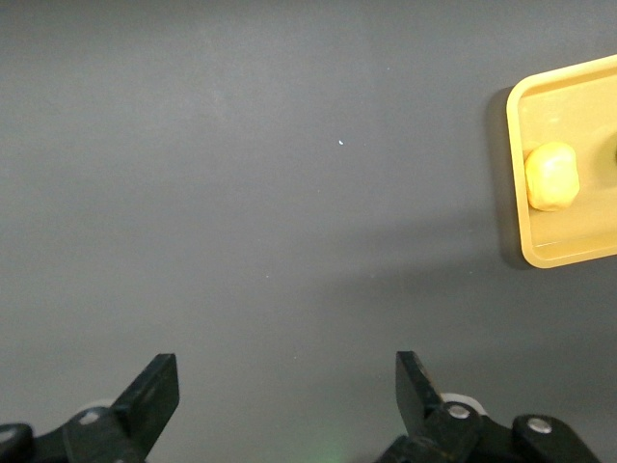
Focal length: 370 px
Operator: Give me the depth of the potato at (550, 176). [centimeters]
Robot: 47.7 centimeters
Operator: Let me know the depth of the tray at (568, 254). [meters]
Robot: 0.526 meters
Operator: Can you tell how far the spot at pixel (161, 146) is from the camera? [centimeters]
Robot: 52.7 centimeters
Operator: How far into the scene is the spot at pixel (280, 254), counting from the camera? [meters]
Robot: 0.560 meters
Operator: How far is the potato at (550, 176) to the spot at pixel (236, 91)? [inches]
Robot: 16.9 inches
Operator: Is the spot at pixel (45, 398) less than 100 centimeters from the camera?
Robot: yes
